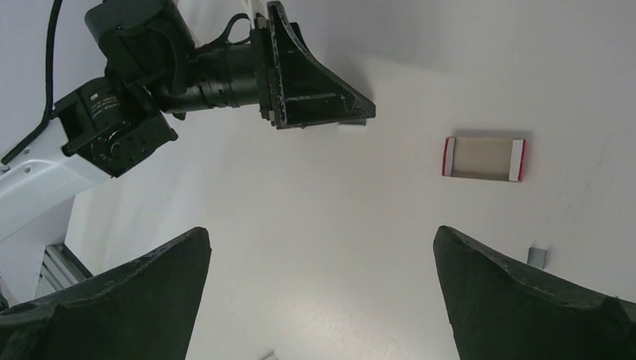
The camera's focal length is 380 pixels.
Q: Find the distance between the spot at [530, 118] and the camera. [inches]
A: 12.7 in.
Q: Report the depth value at the spot at [399, 225]. [inches]
A: 15.1 in.
Q: Roughly how far is the spot at [517, 64] from the spot at [334, 334] in the actual scene? [inches]
A: 13.0 in.
Q: Determine whether the spot at [334, 334] or the spot at [517, 64] is closer to the camera.
A: The spot at [517, 64].
